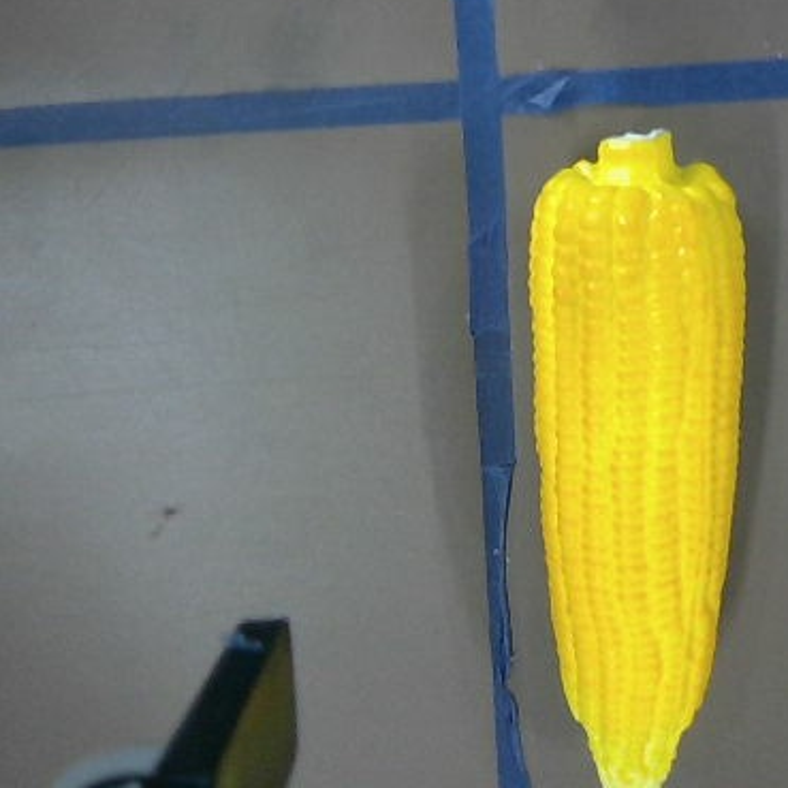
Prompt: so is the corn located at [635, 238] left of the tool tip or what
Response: Nope.

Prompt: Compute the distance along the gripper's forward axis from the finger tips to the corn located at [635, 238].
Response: 6.2cm in the pointing direction.

